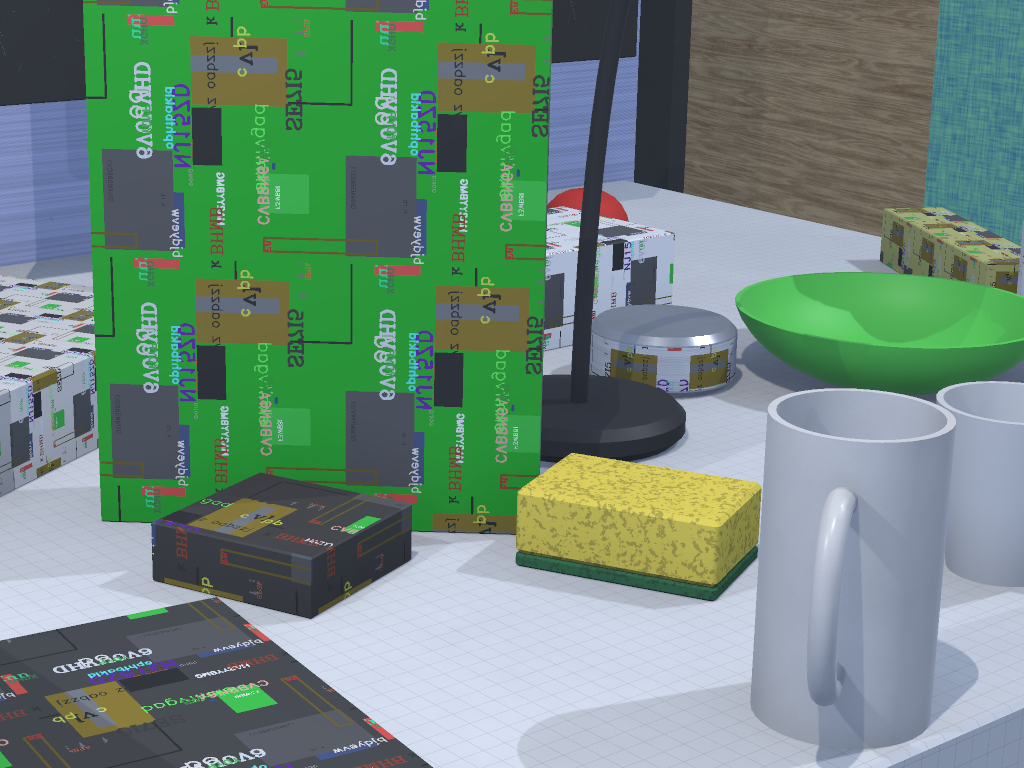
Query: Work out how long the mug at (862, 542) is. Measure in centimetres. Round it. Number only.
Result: 13
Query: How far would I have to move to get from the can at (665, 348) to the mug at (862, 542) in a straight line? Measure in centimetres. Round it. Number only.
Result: 44
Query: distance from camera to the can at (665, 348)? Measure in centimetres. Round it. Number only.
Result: 113
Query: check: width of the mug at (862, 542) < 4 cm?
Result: No.
